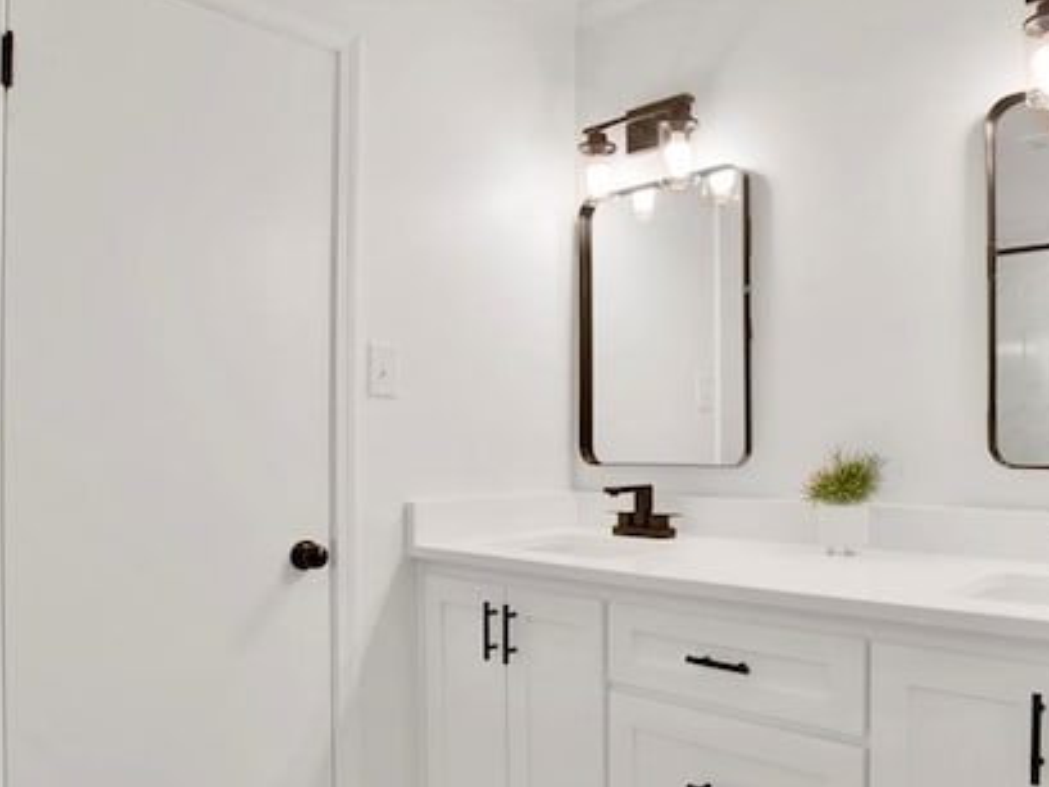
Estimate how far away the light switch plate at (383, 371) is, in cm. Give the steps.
Opposite edges: (382, 343), (382, 399)
True size ~ 12.8 cm
Size in pixels = 399 - 343 = 56 px
Focal length ~ 930 px
Distance = focal length * true size / size in pixels = 930 * 12.8 / 56 = 212.6 cm
